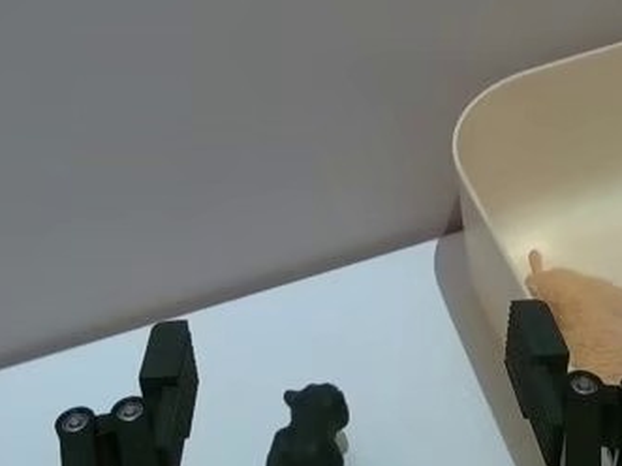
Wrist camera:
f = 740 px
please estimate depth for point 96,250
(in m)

Maybe 0.353m.

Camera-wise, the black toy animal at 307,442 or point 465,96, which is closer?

The black toy animal at 307,442.

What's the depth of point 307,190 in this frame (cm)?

About 36.8cm from the camera.

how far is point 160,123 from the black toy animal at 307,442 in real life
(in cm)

I'd say 14.6cm.

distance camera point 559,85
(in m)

Around 0.338m.

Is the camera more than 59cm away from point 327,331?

no

